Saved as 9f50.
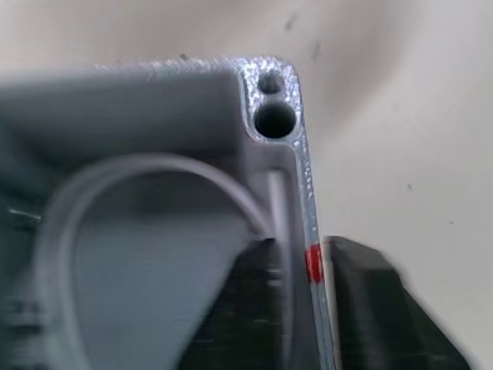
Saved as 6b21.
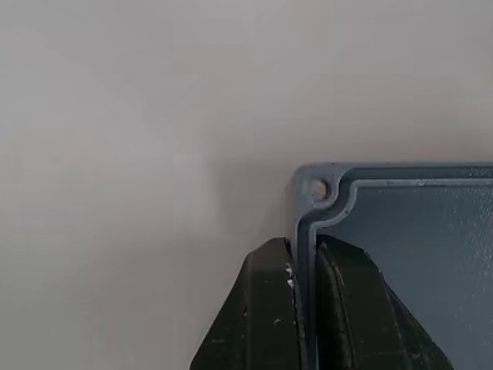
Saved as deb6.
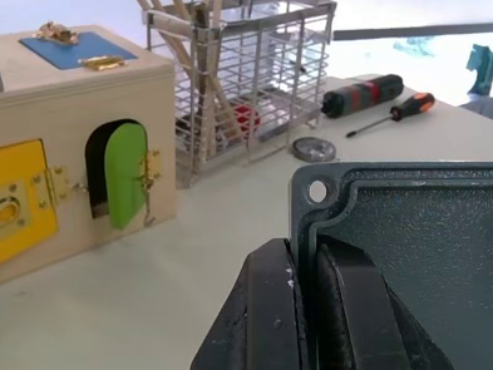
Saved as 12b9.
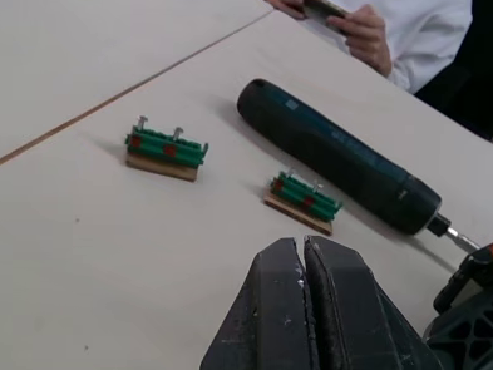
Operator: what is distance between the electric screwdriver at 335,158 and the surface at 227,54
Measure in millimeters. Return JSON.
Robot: {"result_mm": 167}
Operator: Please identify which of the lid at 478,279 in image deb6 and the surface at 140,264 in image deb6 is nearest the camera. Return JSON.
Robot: {"result": "lid at 478,279 in image deb6"}
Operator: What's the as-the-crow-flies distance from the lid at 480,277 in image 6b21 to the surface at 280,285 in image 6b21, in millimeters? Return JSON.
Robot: {"result_mm": 47}
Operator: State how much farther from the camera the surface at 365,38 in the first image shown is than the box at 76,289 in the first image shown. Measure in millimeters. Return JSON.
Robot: {"result_mm": 26}
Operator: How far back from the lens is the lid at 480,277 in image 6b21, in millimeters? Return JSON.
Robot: {"result_mm": 96}
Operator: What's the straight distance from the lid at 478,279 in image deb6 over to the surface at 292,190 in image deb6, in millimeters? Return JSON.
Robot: {"result_mm": 48}
